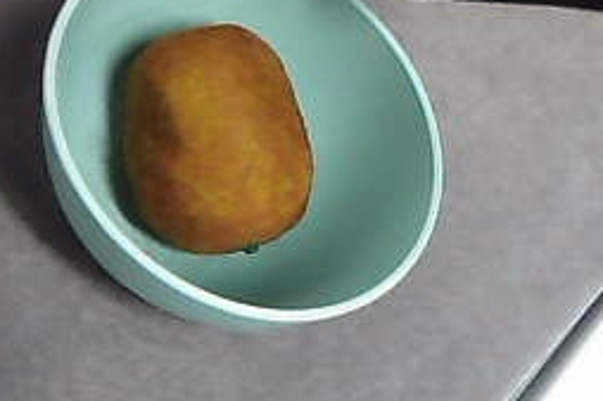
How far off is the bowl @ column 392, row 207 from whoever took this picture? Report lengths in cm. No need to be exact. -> The depth is 34 cm.
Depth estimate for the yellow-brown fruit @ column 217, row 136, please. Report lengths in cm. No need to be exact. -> Roughly 31 cm.
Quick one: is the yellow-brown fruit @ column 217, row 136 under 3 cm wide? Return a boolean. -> False
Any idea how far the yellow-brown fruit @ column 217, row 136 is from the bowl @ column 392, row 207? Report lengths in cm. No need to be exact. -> Around 6 cm, point to point.
